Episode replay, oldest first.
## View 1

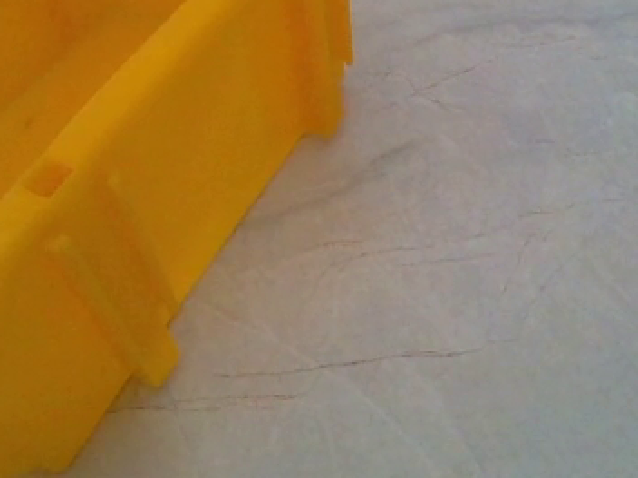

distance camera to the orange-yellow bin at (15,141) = 0.226 meters
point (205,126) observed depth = 0.154 meters
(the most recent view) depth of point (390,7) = 0.257 meters
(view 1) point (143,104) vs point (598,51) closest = Point (143,104)
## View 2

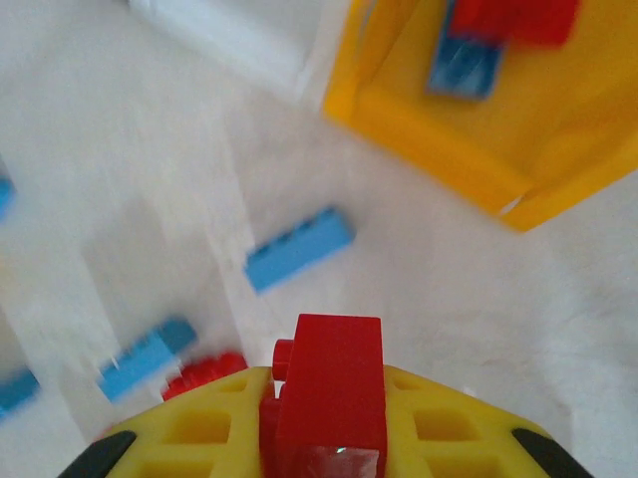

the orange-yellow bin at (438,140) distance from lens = 0.182 meters
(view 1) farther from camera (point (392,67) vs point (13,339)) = Point (392,67)
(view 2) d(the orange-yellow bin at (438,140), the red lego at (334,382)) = 0.140 meters
